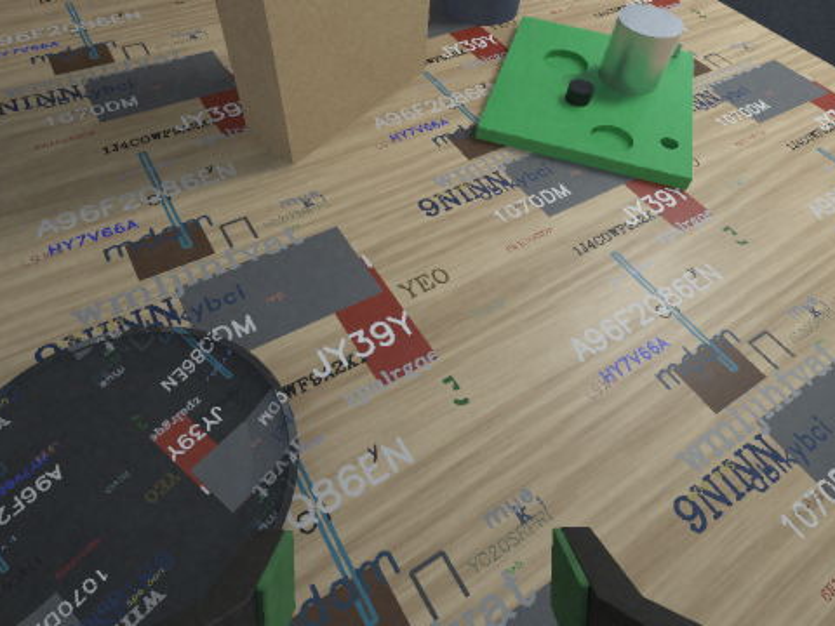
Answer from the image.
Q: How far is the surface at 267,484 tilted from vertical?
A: 70 degrees.
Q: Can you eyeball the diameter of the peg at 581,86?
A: 0.7 in.
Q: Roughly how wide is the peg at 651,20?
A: 1.9 in.
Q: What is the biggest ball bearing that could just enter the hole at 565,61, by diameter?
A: 1.4 in.
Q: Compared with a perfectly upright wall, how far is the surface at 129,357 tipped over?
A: 70 degrees.
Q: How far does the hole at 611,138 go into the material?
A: 0.2 in.
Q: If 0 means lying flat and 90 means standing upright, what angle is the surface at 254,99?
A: 90 degrees.
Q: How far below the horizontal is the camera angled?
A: 55 degrees.
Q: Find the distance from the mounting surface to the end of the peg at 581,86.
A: 0.4 in.
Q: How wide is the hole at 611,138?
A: 1.2 in.
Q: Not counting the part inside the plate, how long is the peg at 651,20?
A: 1.7 in.
